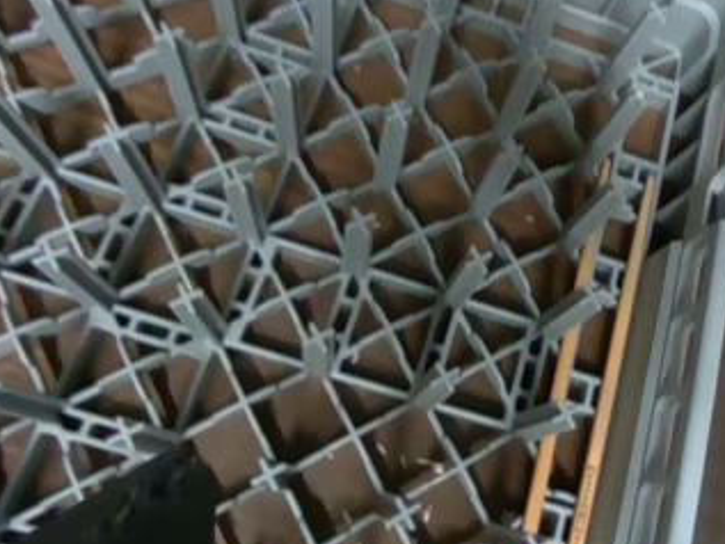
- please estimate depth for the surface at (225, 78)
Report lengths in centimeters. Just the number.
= 42.4
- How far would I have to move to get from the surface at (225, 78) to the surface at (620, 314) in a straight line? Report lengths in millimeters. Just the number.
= 252
